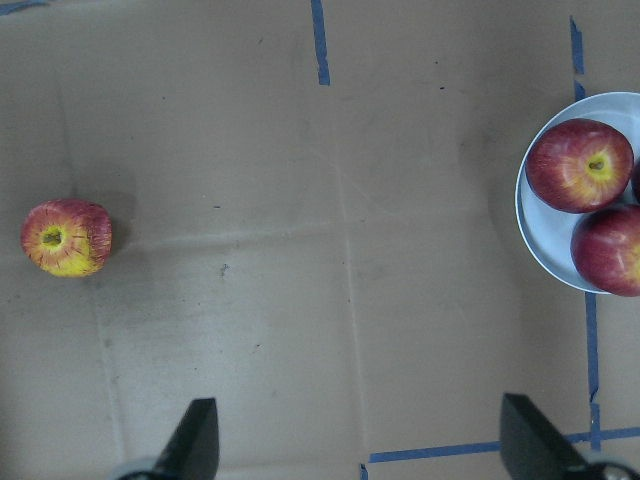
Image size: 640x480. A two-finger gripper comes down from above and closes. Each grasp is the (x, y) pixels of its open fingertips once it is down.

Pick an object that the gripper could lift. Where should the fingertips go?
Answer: [[62, 188], [84, 286]]

